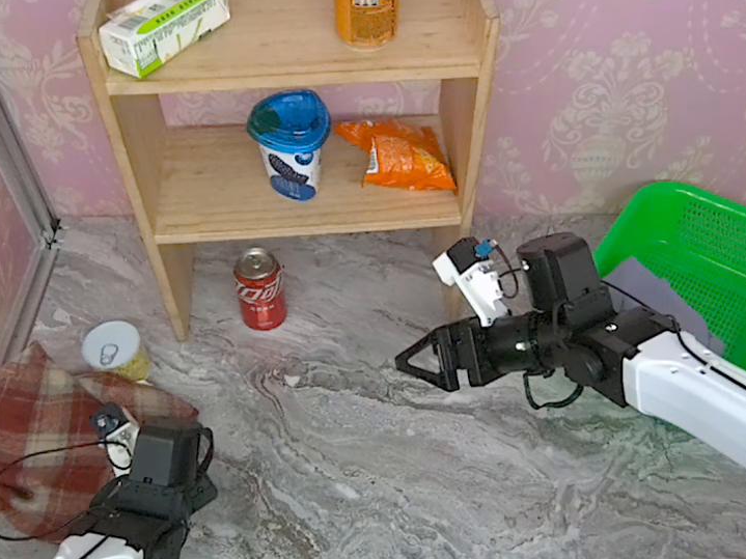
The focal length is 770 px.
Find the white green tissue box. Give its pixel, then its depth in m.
(142, 36), 0.731 m
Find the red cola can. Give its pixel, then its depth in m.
(257, 268), 1.025 m
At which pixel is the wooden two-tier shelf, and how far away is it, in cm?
(272, 127), 89.2 cm
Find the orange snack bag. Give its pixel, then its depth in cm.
(406, 154), 92.3 cm
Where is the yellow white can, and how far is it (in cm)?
(108, 346), 101.2 cm
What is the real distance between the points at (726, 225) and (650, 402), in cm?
62.0
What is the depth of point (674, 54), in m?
1.031
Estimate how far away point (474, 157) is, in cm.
86.6
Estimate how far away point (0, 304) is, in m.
1.148
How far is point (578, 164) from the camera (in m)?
1.178
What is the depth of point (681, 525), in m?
0.914
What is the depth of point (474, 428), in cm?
99.4
